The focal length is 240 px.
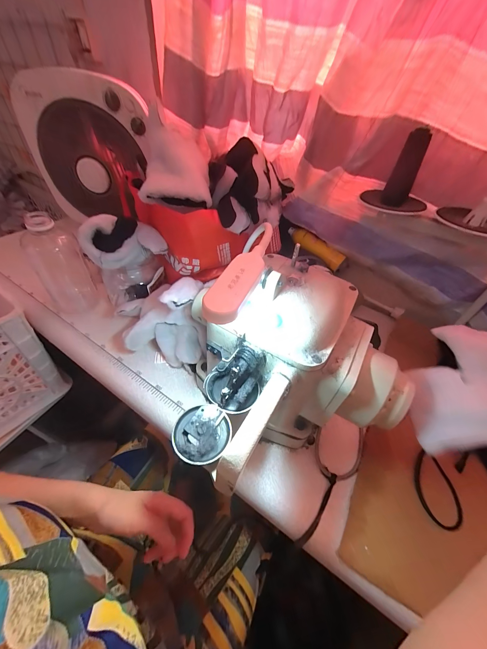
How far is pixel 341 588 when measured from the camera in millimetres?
701

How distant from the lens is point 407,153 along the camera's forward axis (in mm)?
410

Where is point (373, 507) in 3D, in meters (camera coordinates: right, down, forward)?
(0.178, 0.251, 0.334)

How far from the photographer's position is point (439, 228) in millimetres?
447

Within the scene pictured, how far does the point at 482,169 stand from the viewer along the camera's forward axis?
0.419m

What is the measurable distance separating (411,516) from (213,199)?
0.572 m

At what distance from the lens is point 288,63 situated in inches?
18.13

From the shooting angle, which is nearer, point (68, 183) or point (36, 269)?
point (36, 269)

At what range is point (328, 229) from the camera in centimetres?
55.0

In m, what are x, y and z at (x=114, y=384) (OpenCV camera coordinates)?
(-0.234, 0.109, 0.443)

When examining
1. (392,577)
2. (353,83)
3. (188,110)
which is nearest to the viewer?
(392,577)

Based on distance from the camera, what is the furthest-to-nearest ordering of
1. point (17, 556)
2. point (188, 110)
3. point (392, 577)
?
point (188, 110), point (392, 577), point (17, 556)

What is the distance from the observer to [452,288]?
509 mm

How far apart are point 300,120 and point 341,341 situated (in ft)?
1.879

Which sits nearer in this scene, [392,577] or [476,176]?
[392,577]

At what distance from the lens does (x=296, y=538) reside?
323 millimetres

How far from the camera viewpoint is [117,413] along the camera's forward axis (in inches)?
45.45

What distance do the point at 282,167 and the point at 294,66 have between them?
222 millimetres

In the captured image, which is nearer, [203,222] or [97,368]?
[203,222]

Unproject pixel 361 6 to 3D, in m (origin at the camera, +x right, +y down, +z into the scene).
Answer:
(0.193, -0.521, 0.399)

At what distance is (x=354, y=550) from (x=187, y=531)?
8.19 inches

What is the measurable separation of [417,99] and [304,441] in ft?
1.843

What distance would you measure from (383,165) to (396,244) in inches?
6.55
